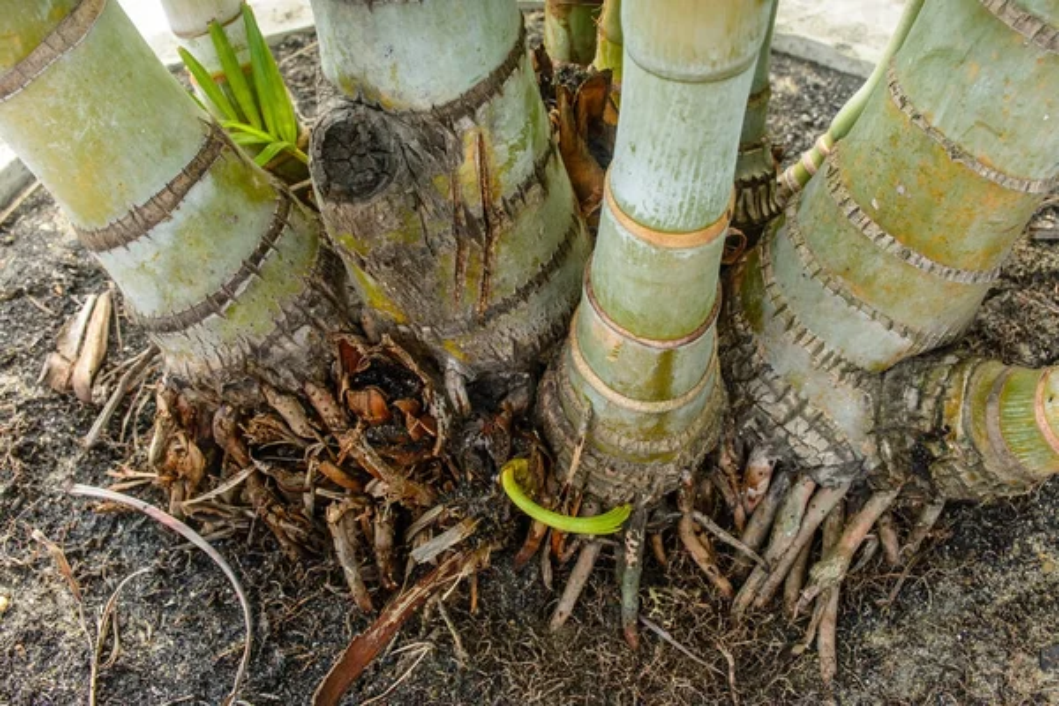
Which of the dry brown leaf near (x=92, y=348) and the aerial root near (x=830, y=600) is at the greater distance from the camera?
The dry brown leaf.

farther from camera: the young green sprout near (x=556, y=518) or the surface at (x=39, y=410)?
The surface at (x=39, y=410).

Given the surface at (x=500, y=105) and the surface at (x=477, y=572), return the one closer to the camera.
The surface at (x=500, y=105).

Along the viewing direction, how far away is the surface at (x=247, y=570)? [millimeters]
Around 1031 millimeters.

What is the direct line distance between the dry brown leaf near (x=92, y=348) and the aerial root near (x=830, y=600)? [millimeters]
Around 731 millimeters.

